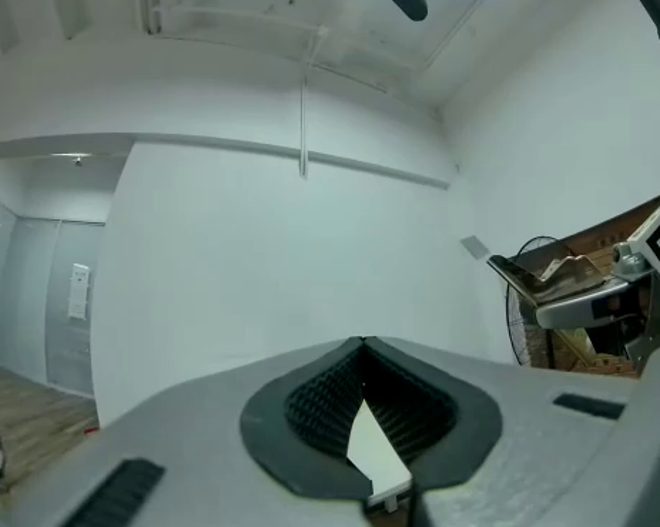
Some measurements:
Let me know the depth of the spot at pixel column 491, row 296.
1.38 m
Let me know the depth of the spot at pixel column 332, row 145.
1.25 m
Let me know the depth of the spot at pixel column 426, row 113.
1.70 m
